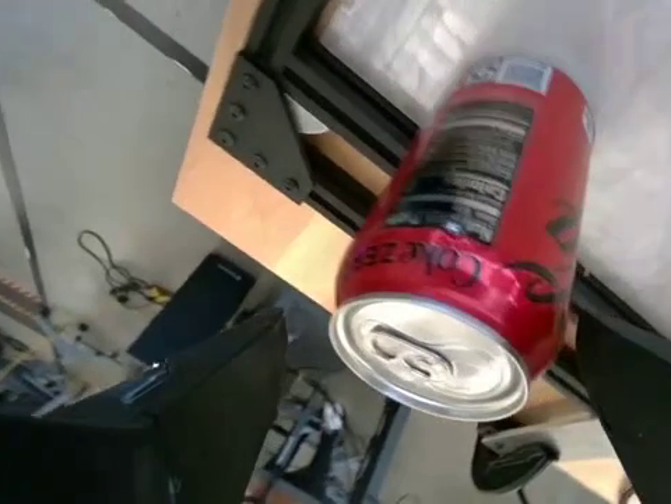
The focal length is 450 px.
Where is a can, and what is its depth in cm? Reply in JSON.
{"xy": [459, 266], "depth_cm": 10.1}
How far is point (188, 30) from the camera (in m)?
1.19
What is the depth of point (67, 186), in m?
2.01
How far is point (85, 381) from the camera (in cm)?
364.6
